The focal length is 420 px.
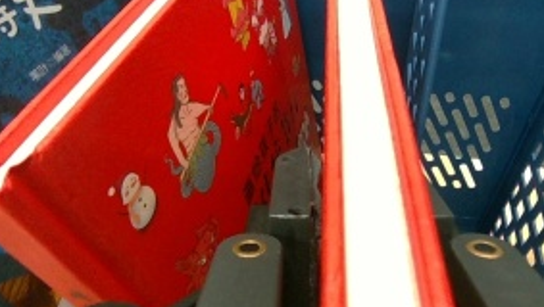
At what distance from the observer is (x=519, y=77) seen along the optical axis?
225 mm

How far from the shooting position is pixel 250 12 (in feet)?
0.51

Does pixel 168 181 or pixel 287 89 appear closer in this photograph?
pixel 168 181

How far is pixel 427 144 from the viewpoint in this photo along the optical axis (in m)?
0.28

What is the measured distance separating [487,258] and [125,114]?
6.5 centimetres

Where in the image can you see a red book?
(368, 164)

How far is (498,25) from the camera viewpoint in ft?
0.68

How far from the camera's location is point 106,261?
7.1 cm

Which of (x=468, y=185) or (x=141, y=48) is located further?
(x=468, y=185)

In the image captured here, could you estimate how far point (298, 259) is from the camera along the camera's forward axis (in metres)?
0.08

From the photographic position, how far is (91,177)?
0.263ft

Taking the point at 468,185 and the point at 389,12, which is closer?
the point at 389,12

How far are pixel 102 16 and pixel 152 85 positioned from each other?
12.3cm

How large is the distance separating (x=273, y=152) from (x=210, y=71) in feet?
0.21

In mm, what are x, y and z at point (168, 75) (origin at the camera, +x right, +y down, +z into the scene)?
(-25, -19, 104)

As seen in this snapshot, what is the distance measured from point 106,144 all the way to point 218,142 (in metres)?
0.06

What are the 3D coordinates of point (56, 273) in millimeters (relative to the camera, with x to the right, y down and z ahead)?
(-39, 22, 79)

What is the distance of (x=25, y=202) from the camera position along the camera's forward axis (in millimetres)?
68
